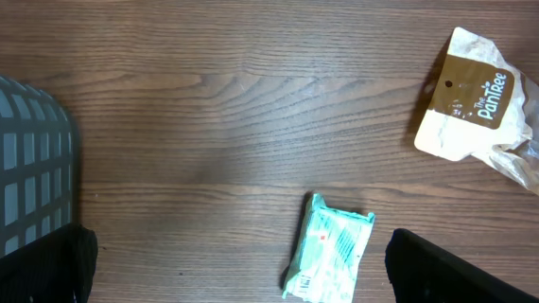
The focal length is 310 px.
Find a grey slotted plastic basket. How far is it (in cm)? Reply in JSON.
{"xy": [6, 133], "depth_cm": 19.6}
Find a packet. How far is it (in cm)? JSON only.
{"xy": [336, 230], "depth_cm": 32.5}
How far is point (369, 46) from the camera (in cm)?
35.1
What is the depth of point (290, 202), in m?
0.352
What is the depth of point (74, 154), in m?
0.322
